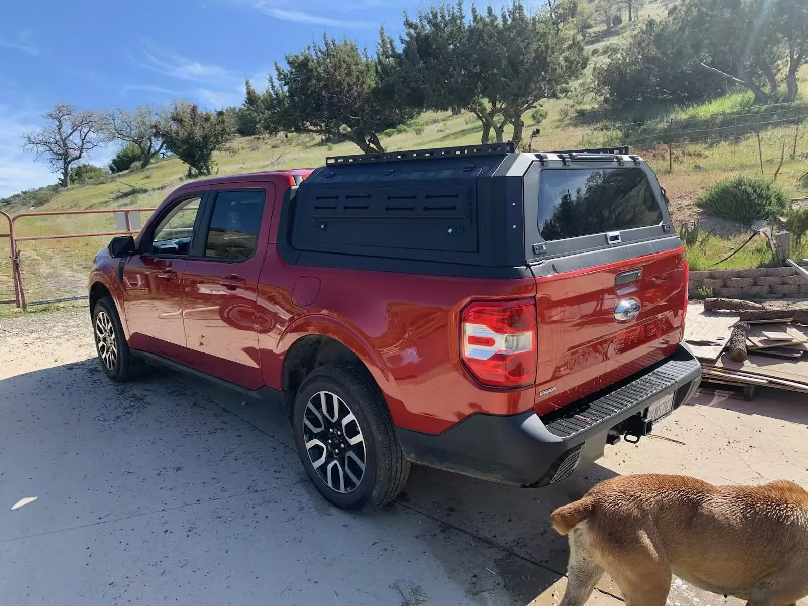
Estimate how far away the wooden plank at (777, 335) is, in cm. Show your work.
Endpoints: (761, 335), (793, 337)
True span ~ 29.4 cm
Span in the image = sqrt((793 - 761)**2 + (337 - 335)**2) = 32 px
Focal length ~ 570 px
Distance from the camera = focal length * true span / span in the image = 570 * 29.4 / 32 = 523.7 cm
